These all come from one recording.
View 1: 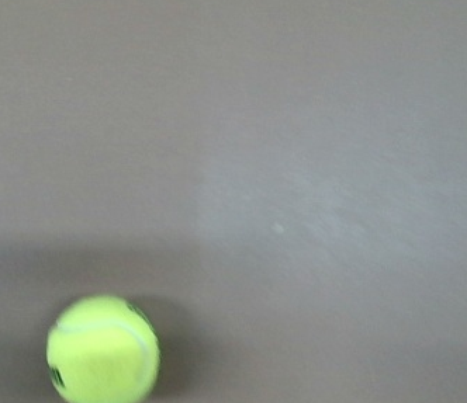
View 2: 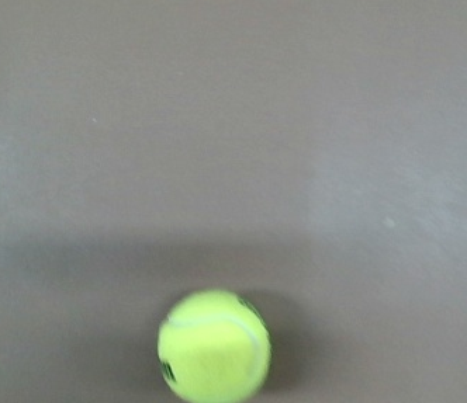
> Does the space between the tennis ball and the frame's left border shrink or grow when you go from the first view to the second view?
grow
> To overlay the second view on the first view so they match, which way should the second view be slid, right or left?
left
